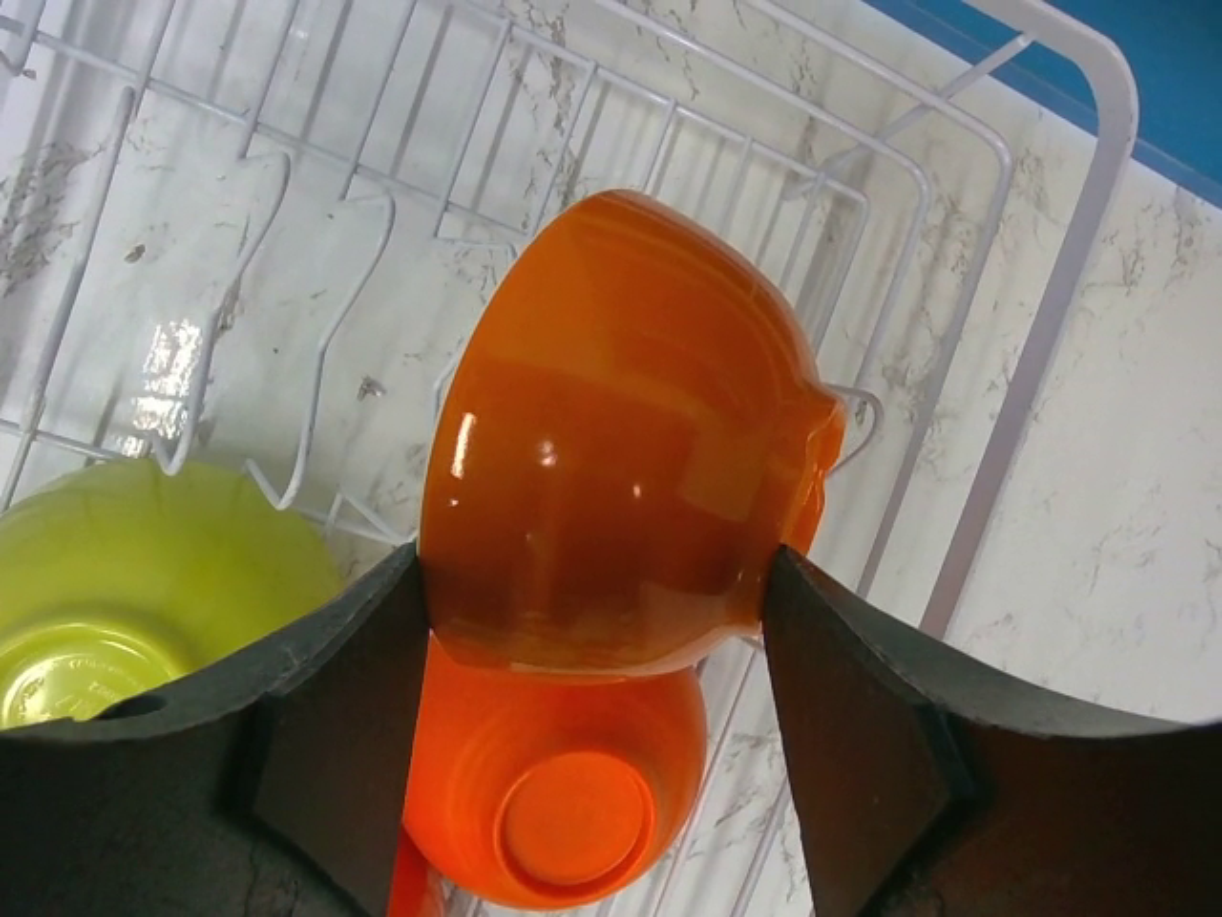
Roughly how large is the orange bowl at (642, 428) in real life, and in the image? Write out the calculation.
True size ≈ 8.8 cm
Edges: (567, 672), (702, 230)
Apparent size = sqrt((702 - 567)^2 + (672 - 230)^2) = 462 px
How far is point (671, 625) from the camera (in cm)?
14.0
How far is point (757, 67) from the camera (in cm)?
28.0
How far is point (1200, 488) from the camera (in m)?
0.349
